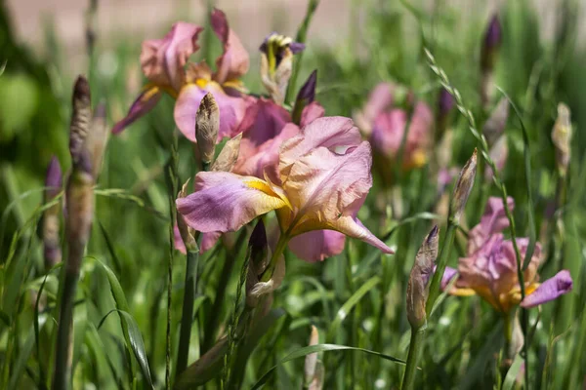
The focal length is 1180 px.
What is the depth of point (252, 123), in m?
0.682
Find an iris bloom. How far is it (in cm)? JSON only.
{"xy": [294, 189], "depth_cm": 62.4}
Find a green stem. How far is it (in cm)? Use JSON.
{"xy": [188, 309], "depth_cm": 64.2}
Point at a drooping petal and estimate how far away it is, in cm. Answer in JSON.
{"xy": [227, 202], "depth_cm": 60.5}
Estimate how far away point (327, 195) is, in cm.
61.6
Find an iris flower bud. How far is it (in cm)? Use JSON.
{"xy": [421, 279], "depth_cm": 60.0}
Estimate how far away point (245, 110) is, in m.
0.701
